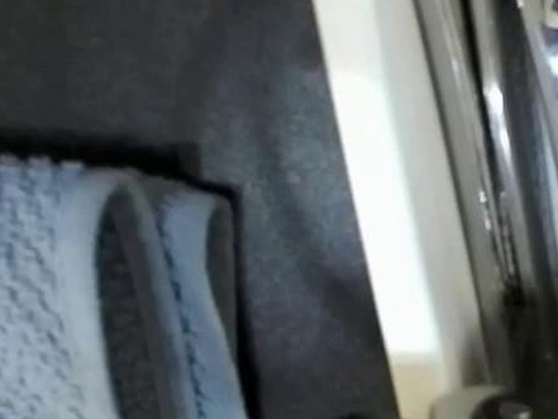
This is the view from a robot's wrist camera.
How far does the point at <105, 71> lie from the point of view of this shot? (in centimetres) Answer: 19.3
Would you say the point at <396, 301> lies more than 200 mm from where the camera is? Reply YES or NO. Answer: NO
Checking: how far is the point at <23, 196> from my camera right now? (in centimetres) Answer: 16.8
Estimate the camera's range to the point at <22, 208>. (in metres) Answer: 0.168
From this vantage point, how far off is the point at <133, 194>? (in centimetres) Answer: 17.2
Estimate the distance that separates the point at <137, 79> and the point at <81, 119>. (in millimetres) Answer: 14
